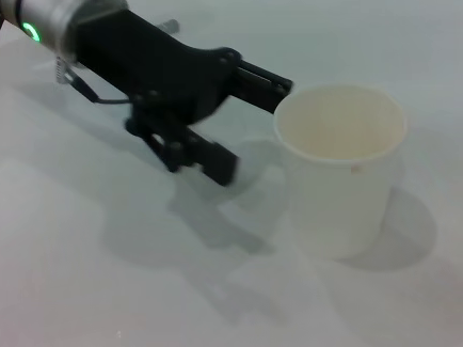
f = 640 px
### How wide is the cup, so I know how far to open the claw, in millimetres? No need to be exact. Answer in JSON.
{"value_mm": 57}

